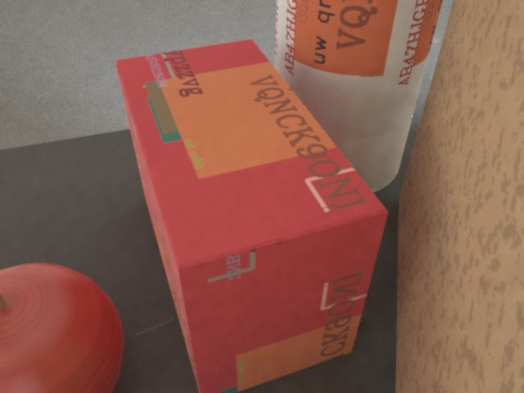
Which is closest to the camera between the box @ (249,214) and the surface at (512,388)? surface at (512,388)
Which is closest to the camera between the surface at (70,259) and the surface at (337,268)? surface at (337,268)
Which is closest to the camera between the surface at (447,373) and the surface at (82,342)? surface at (447,373)
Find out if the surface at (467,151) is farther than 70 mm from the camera yes
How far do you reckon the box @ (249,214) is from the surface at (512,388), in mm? 79
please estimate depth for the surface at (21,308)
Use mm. 145
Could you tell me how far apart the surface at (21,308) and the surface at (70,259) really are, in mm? 87
